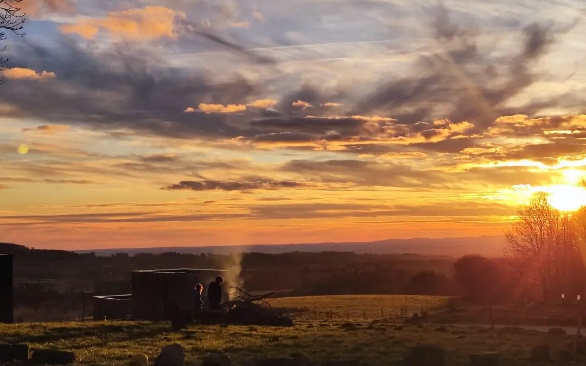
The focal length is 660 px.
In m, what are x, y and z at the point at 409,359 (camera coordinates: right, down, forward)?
(3.71, 5.59, 21.05)

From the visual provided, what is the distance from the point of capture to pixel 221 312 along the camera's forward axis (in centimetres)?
3753

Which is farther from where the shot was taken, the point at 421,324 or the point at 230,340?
the point at 421,324

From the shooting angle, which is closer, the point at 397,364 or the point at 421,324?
the point at 397,364

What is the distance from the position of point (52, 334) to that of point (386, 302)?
4960cm

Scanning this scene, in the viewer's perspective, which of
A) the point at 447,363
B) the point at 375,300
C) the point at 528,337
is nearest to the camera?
the point at 447,363

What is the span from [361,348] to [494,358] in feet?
18.1

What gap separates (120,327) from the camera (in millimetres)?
29281

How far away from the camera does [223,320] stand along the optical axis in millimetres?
37438

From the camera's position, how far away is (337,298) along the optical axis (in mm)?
79812

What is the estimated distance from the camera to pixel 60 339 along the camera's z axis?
25250 millimetres

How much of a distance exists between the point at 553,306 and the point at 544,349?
31527 millimetres

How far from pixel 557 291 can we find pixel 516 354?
2097 inches

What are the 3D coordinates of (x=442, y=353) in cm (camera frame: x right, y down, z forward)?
(477, 546, 2119)

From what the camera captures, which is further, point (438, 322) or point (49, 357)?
point (438, 322)

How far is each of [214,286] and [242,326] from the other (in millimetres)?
3893

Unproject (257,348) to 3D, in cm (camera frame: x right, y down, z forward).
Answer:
(-135, 632, 2525)

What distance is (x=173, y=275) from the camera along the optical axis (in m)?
38.6

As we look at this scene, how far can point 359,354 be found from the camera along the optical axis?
24.2 m

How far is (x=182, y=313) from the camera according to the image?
3422cm

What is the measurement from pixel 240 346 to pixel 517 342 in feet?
43.5

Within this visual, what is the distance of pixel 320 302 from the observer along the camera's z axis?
73375 mm

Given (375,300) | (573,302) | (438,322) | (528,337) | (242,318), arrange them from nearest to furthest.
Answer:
(528,337) → (242,318) → (438,322) → (573,302) → (375,300)
